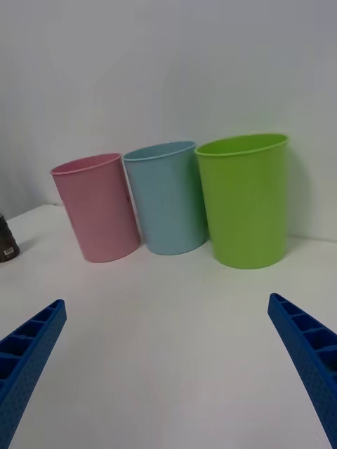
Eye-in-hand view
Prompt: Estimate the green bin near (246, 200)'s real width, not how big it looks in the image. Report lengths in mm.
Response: ~138 mm.

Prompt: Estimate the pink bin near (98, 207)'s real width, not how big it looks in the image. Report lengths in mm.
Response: ~144 mm.

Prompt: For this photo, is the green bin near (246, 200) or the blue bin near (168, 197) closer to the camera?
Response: The green bin.

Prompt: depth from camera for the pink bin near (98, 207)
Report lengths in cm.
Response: ~59.6 cm.

